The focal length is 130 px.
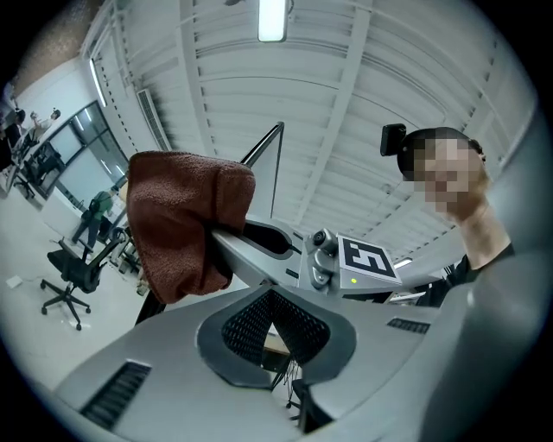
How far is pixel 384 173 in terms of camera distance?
1341 millimetres

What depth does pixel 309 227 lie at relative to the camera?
9.466 feet

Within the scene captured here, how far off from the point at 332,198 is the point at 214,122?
83.48 inches

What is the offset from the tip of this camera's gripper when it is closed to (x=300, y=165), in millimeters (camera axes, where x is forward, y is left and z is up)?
(1598, -351, 775)

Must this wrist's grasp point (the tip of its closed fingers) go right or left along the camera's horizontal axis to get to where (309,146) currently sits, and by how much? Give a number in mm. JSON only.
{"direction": "right", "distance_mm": 426}

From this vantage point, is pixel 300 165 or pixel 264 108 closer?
pixel 264 108

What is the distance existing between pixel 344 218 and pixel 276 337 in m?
2.30

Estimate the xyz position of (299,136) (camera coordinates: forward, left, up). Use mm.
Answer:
(1392, -300, 962)

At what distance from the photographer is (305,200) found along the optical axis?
216.2 centimetres

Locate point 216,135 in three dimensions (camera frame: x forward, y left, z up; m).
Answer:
(1.703, 0.879, 1.246)

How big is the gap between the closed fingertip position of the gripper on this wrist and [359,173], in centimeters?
188.1

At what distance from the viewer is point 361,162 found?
1364 mm

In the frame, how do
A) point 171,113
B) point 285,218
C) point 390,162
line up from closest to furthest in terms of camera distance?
point 390,162
point 171,113
point 285,218

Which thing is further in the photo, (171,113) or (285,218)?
(285,218)

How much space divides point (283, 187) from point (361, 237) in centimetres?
206.2

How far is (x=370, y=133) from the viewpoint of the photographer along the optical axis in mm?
1059

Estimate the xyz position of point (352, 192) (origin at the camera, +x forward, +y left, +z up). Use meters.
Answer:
(1.757, -1.176, 0.381)

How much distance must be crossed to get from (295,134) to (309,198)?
103.1 cm

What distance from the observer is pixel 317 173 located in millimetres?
1686

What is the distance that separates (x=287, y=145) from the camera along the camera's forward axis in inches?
60.30

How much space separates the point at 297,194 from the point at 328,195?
51.4cm

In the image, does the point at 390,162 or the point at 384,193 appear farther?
the point at 384,193

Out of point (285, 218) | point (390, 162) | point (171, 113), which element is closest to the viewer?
point (390, 162)

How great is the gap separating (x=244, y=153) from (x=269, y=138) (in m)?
1.80

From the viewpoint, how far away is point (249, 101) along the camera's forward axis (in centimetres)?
119.4

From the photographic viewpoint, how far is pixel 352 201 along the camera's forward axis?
1901mm
